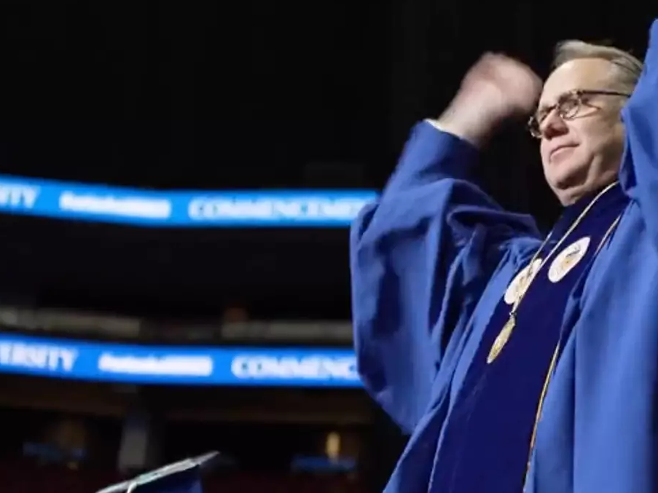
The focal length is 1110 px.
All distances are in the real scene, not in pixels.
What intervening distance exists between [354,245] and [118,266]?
31.4ft

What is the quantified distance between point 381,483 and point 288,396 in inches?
227

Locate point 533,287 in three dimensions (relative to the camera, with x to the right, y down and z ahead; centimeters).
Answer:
(24, 5, 130)

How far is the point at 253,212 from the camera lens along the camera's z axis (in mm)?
10262

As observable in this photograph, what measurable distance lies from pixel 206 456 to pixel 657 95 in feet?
5.62

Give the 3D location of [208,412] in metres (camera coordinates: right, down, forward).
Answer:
(-1.13, 1.57, 10.53)

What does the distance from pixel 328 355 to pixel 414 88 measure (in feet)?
18.1

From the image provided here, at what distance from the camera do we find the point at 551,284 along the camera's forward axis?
49.9 inches

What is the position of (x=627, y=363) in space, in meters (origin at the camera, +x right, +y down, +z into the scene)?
(0.27, 0.11, 1.00)

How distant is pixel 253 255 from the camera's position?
10.8 meters

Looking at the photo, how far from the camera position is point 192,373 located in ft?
33.4

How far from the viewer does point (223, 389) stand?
1054 cm

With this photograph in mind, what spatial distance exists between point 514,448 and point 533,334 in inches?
5.4

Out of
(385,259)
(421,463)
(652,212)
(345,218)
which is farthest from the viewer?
(345,218)

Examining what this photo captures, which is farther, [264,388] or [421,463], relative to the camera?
[264,388]

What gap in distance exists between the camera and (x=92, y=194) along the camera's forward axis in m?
10.3

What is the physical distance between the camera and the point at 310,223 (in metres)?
10.2

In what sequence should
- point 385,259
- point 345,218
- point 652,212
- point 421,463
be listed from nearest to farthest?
point 652,212, point 421,463, point 385,259, point 345,218

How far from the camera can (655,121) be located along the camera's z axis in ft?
3.57

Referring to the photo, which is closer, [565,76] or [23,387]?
[565,76]

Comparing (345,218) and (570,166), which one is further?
(345,218)

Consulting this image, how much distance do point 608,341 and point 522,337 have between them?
0.19 m

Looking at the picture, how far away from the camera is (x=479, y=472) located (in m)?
1.17
